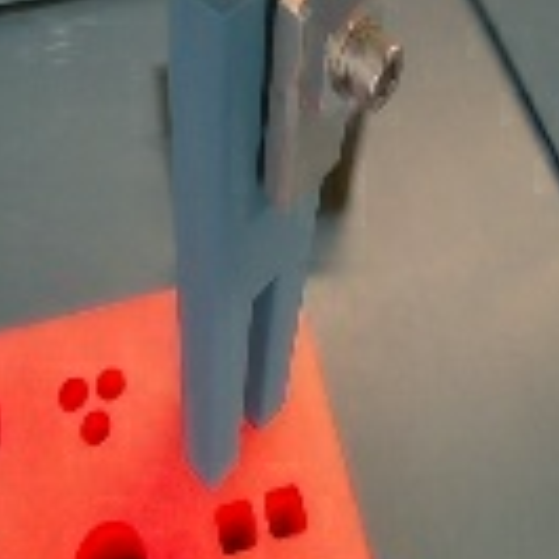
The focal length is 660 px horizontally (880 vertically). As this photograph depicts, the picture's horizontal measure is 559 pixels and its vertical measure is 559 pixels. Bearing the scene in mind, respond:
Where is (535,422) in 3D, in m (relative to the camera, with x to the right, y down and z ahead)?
(0.156, 0.066, 0.420)

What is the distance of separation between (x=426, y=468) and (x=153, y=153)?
257mm

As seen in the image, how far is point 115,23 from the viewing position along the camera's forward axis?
553 millimetres

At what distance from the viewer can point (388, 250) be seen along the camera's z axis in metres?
0.470

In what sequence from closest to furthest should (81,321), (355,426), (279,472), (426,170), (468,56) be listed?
(279,472), (81,321), (355,426), (426,170), (468,56)

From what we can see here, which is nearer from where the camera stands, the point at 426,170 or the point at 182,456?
the point at 182,456

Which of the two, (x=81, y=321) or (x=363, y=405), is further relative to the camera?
(x=363, y=405)

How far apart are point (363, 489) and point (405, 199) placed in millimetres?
174

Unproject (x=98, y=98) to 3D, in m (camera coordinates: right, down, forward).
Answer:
(-0.145, -0.108, 0.514)

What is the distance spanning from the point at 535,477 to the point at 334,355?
5.11 inches

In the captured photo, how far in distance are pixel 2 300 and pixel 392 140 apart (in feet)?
0.989

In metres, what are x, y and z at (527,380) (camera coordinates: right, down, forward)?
(0.156, 0.048, 0.433)

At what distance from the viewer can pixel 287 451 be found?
0.344m

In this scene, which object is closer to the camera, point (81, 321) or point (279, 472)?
point (279, 472)

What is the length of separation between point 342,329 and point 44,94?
0.906 ft

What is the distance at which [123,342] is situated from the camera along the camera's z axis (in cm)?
36.2

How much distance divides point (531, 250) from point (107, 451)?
0.313m

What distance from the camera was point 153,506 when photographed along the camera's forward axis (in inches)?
12.77

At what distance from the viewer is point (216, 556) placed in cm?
31.7

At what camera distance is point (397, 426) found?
1.349 ft

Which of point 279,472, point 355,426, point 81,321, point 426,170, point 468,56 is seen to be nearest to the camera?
point 279,472

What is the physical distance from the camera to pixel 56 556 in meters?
0.309

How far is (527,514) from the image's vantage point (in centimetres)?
39.4
